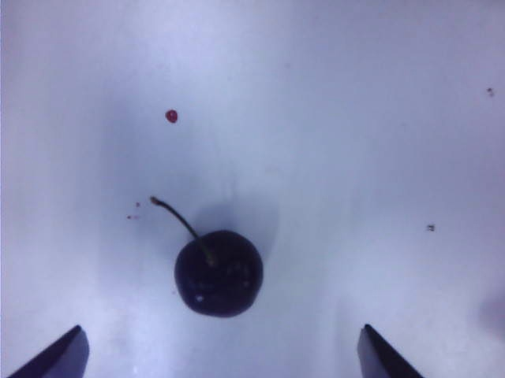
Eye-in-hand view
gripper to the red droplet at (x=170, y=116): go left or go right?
left
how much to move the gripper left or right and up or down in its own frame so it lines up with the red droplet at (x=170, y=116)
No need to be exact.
left 0.02 m; up 0.04 m
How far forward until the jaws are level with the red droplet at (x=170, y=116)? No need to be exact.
0.06 m
